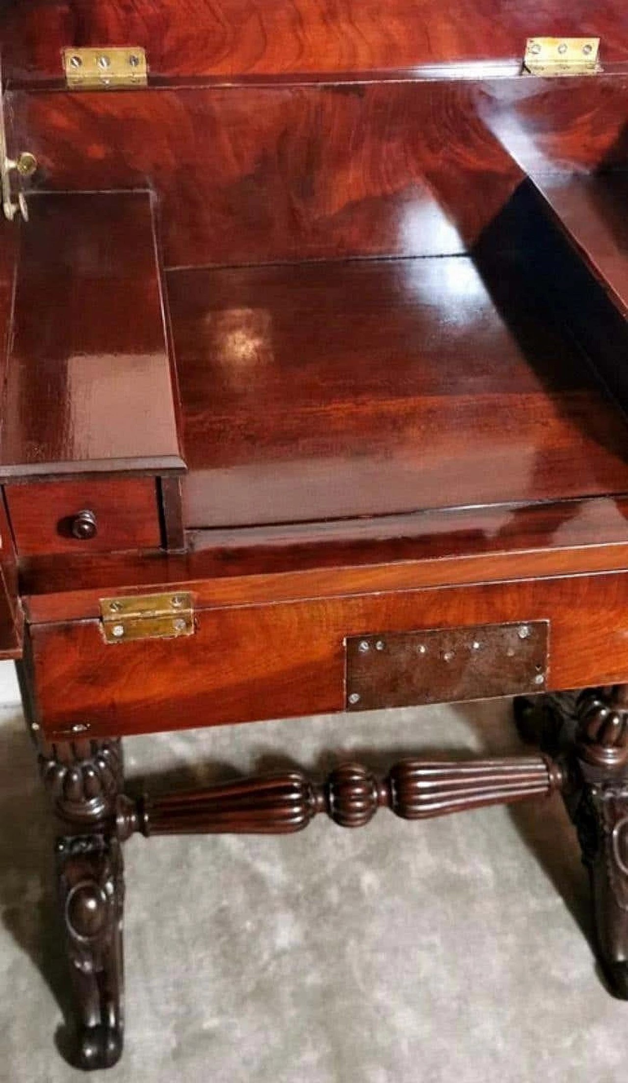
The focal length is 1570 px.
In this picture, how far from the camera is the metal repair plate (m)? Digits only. 1.19
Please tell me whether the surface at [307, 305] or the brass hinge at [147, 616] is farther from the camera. surface at [307, 305]
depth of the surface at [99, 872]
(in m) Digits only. 1.40
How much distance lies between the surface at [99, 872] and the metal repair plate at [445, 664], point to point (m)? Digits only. 0.41
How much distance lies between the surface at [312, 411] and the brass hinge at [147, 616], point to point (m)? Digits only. 0.22
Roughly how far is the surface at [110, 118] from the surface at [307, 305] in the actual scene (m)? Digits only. 0.22
